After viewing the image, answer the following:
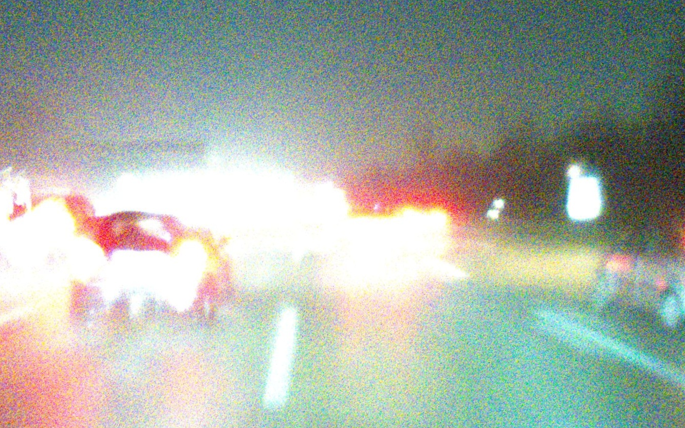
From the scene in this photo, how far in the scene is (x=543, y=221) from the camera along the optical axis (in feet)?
159

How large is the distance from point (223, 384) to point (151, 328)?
1.78m

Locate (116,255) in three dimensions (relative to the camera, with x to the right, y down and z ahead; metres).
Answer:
(-2.34, 0.41, 8.63)

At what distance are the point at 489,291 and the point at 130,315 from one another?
8.00 metres

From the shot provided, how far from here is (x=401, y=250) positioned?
2020 cm

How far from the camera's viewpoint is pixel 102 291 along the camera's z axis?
8.61 m

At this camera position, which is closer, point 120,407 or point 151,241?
point 120,407

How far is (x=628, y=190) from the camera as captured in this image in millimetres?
47350

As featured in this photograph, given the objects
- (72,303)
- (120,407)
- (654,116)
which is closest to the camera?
(120,407)

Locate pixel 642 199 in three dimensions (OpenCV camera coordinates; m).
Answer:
(17.13, -0.82, 47.15)

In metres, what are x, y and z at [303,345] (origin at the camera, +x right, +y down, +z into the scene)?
(-0.43, 1.39, 9.26)

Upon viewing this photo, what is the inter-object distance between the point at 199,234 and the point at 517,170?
136ft

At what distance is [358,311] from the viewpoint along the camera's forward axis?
1222cm

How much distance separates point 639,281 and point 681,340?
6.12 ft

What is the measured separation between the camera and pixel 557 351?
8949 millimetres

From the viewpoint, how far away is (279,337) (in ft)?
32.1

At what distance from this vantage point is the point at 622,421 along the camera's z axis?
6015 mm

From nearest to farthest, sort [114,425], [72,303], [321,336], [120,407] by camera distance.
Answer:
[114,425] < [120,407] < [72,303] < [321,336]

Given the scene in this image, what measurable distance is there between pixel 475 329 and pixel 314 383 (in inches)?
148

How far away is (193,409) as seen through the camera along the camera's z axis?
6.32 metres

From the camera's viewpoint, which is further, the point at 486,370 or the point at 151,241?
the point at 151,241

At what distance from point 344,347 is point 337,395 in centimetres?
224

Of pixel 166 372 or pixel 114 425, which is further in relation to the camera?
pixel 166 372
